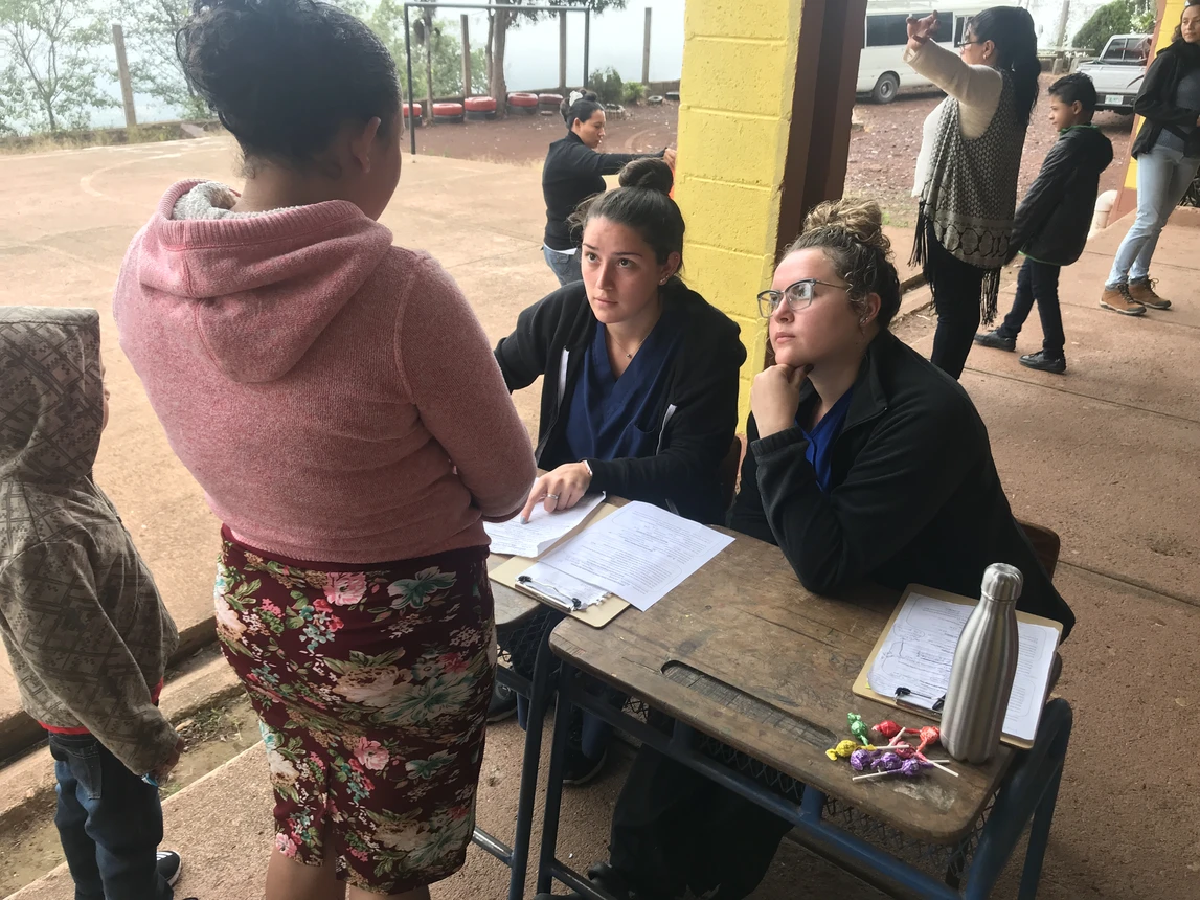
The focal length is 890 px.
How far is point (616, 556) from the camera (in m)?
1.60
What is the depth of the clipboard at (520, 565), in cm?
145.4
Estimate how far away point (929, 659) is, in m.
1.34
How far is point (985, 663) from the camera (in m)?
1.09
